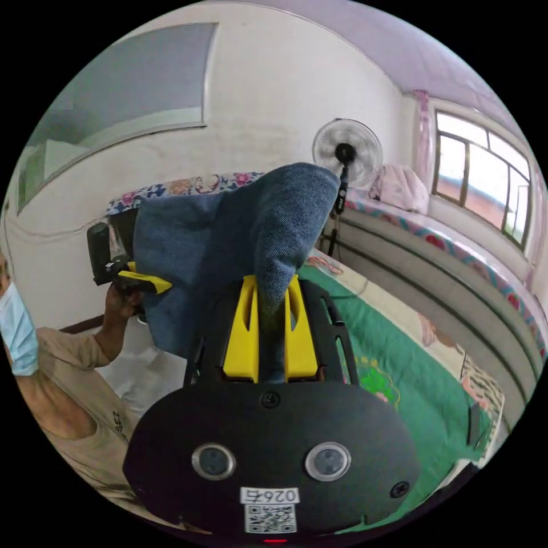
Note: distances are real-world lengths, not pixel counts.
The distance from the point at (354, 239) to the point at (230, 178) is 130.5 cm.
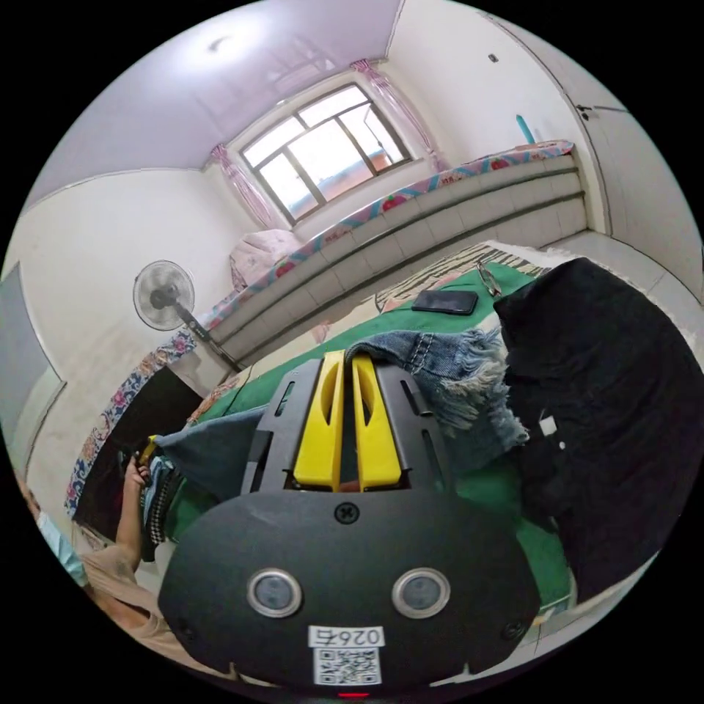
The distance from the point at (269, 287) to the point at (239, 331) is 54.6 cm.
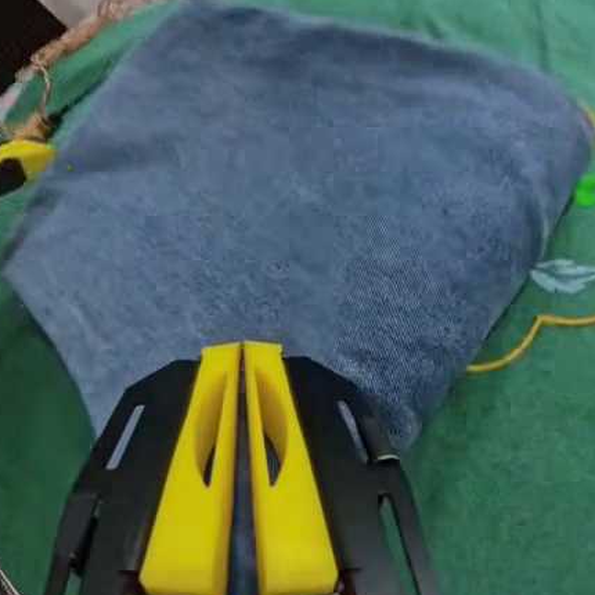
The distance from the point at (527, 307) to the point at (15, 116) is 98.8 cm.
